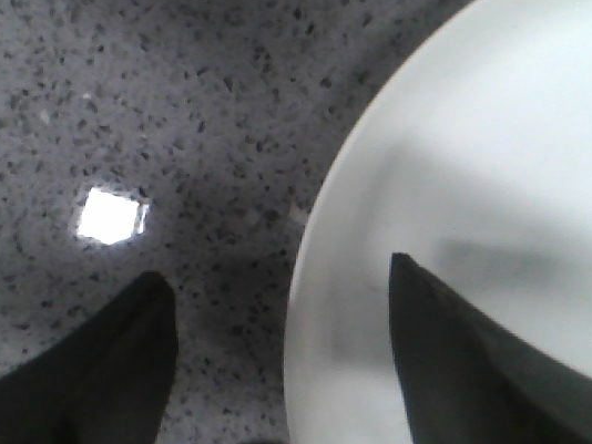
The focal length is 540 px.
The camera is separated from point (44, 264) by 0.135 meters.
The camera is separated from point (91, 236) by 0.134 meters.
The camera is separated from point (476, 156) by 0.134 meters.
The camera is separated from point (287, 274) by 0.138 meters.
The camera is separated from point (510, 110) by 0.132 meters.
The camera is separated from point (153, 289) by 0.109 meters.
